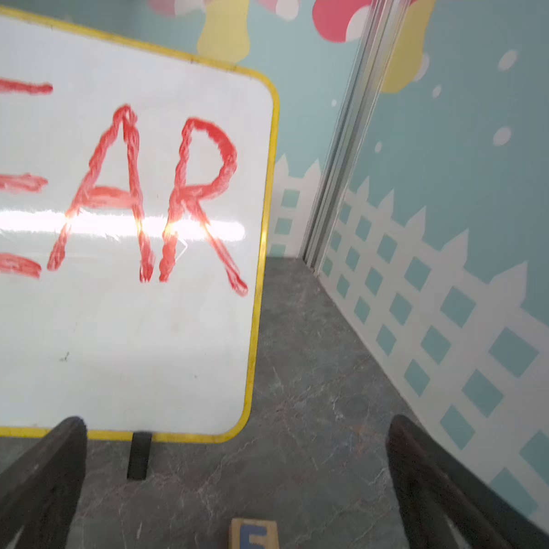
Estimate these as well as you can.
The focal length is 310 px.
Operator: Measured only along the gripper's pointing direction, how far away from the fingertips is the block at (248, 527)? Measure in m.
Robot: That'd be 0.043 m.
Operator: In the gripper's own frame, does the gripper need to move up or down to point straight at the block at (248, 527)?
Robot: You'd move down.
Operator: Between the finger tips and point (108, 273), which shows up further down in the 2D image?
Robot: The finger tips are further down in the 2D image.
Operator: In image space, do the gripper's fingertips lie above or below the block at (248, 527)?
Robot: In the photo, the gripper's fingertips are above the block at (248, 527).
